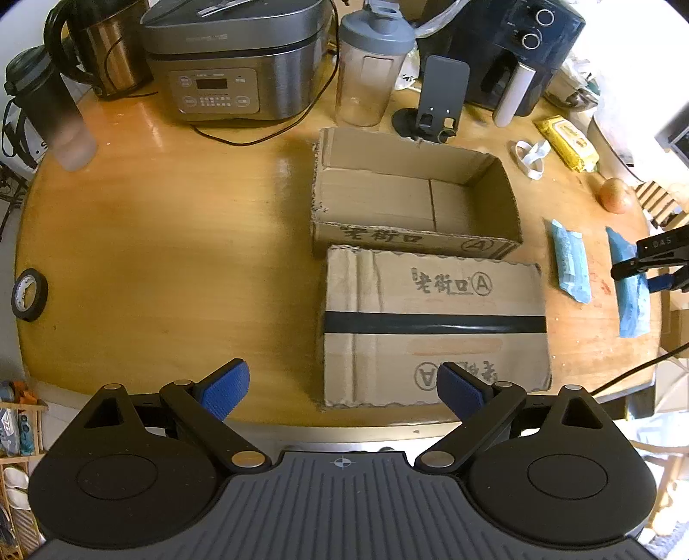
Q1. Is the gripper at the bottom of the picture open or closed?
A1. Open

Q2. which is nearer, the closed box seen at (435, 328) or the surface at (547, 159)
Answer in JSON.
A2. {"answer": "closed box seen at (435, 328)"}

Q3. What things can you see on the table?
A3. Cardboard boxes, black tape roll, cooker, kettle, bottles, phone stand, blue packets, yellow packet, round fruit

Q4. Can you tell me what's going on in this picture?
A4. A robot gripper is positioned at the edge of a wooden table that holds cardboard boxes, kitchen appliances, small packets and other household items, with another gripper reaching in from the right.

